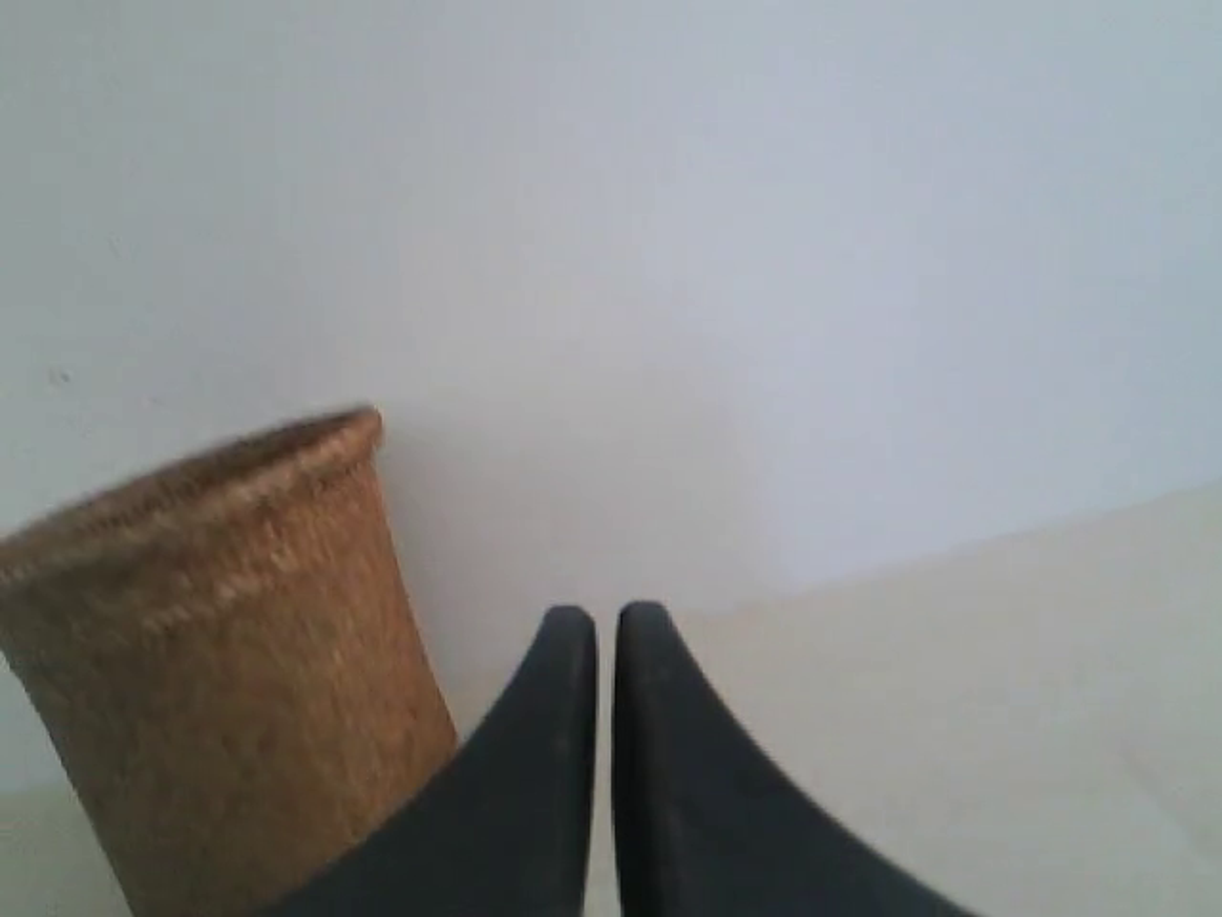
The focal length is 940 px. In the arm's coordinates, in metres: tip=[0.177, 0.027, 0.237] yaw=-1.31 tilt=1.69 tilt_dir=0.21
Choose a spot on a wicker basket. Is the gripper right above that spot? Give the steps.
Wicker basket: at (230, 652)
Where the gripper would land: below the picture
Error right in the picture ~ -0.233 m
Error up in the picture ~ 0.340 m
Picture right, in the arm's axes = (cos(yaw), sin(yaw)) = (cos(-1.31), sin(-1.31)) = (0.258, -0.966)
Picture up, in the arm's axes = (-sin(yaw), cos(yaw)) = (0.966, 0.258)
Move = error right * picture right + error up * picture up = -0.233 * (0.258, -0.966) + 0.340 * (0.966, 0.258) = (0.268, 0.313) m
New position = tip + move = (0.177, 0.027) + (0.268, 0.313) = (0.445, 0.340) m
Distance to move = sqrt(0.268**2 + 0.313**2) = 0.412 m
Lined up (within 0.02 m)? 0.412 >= 0.02, so no
